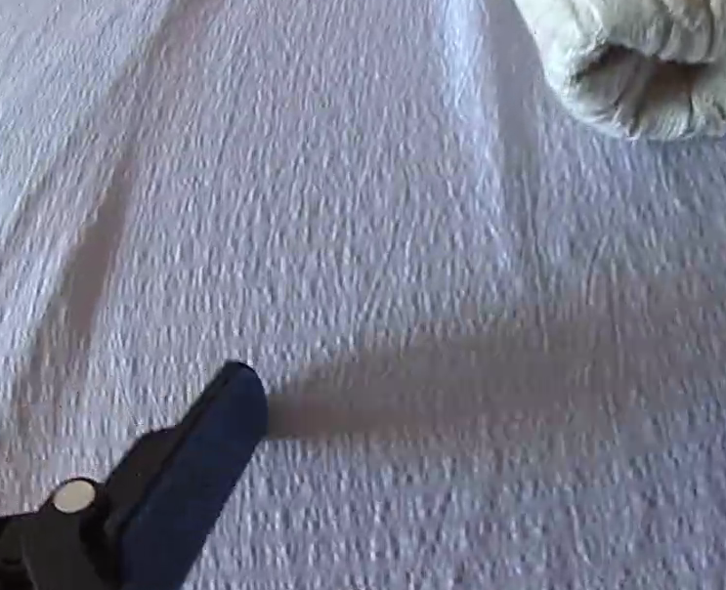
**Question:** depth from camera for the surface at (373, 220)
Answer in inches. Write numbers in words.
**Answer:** six inches

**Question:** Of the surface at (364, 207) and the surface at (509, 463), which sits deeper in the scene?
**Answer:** the surface at (364, 207)

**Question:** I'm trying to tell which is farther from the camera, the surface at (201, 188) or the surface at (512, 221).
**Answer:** the surface at (201, 188)

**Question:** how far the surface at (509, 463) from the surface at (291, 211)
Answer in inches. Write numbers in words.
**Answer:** three inches

